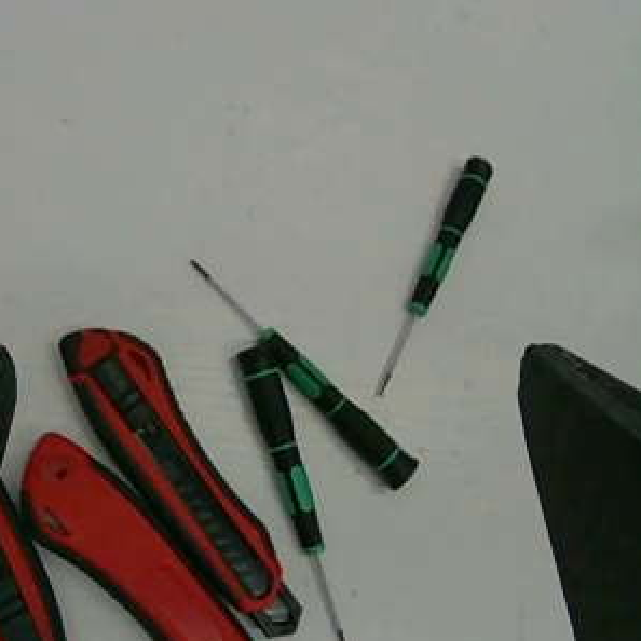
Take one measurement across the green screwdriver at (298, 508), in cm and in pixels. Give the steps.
Real span ≈ 12.2 cm
Endpoints: (254, 348), (326, 611)
Span in pixels = √((326 - 254)² + (611 - 348)²) = 273 px
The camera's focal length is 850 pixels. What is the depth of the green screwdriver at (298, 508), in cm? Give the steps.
Depth = focal length · real span / span in pixels = 850 · 12.2 / 273 = 38.0 cm
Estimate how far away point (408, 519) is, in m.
0.41
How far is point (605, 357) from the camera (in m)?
0.47
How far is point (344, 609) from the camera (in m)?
0.38
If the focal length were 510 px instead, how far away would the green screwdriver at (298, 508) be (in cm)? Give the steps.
Depth = focal length · real span / span in pixels = 510 · 12.2 / 273 = 22.8 cm
